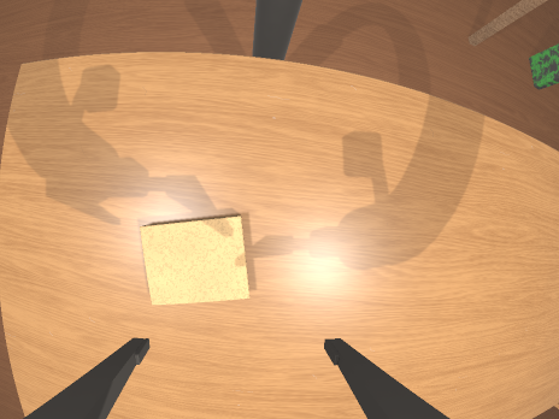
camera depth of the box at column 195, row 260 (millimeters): 296
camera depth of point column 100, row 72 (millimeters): 299
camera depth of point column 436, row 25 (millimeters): 1323
